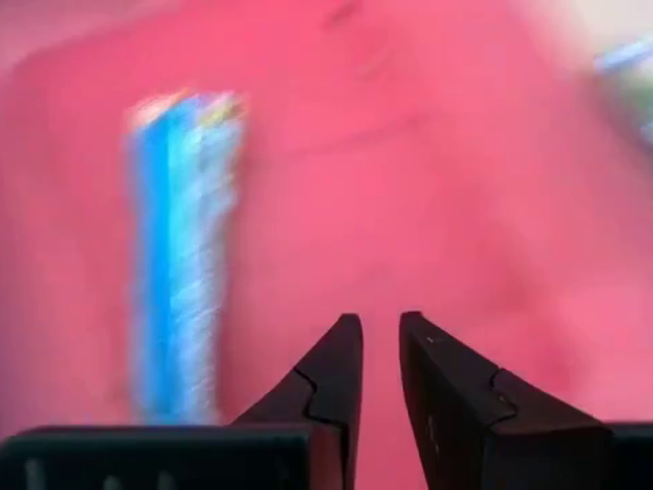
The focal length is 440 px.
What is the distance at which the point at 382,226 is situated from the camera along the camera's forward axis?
18.3 centimetres

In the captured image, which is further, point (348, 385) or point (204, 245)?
point (204, 245)

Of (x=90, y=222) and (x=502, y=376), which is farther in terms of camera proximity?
(x=90, y=222)

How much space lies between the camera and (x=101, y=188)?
0.593 ft

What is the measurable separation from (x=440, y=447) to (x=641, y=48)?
0.758 ft

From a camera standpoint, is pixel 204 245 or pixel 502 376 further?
pixel 204 245

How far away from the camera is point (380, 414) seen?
0.165 metres

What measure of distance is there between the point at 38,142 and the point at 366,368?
163mm

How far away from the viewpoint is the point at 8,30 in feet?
0.632

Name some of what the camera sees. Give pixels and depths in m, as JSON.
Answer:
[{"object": "blue granola bar", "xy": [181, 259], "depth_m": 0.170}]

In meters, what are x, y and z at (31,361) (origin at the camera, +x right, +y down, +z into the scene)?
(-0.108, 0.043, 0.162)

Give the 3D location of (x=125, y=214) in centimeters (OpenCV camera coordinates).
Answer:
(-8.1, -1.2, 17.8)

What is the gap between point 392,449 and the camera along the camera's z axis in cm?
16.2

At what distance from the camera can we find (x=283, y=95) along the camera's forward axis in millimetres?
195

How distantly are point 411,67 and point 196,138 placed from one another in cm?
10.2

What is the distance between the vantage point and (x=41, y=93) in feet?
0.623

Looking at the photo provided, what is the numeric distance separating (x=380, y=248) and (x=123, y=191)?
0.107 meters

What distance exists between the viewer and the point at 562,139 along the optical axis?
19.9 centimetres
